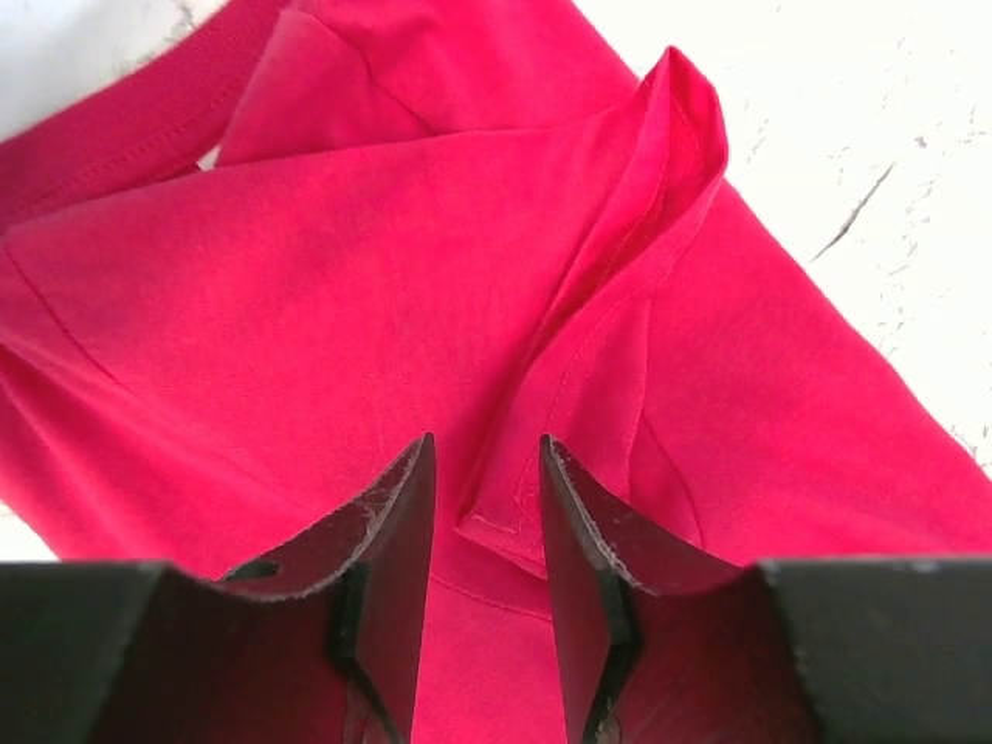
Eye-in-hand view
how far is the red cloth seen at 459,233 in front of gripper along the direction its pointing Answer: 65 mm
